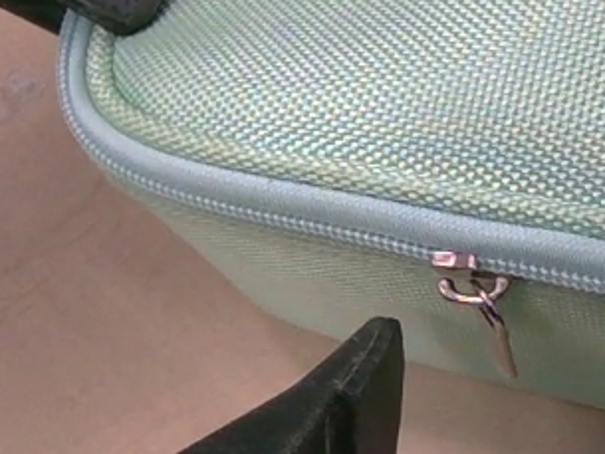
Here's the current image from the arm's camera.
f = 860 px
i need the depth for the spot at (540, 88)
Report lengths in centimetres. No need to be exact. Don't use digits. thirteen centimetres
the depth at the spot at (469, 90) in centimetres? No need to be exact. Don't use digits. fourteen centimetres
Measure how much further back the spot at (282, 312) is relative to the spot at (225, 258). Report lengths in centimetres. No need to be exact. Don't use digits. three centimetres
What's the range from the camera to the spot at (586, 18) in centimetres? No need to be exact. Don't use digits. thirteen centimetres
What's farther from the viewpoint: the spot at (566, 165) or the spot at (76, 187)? the spot at (76, 187)
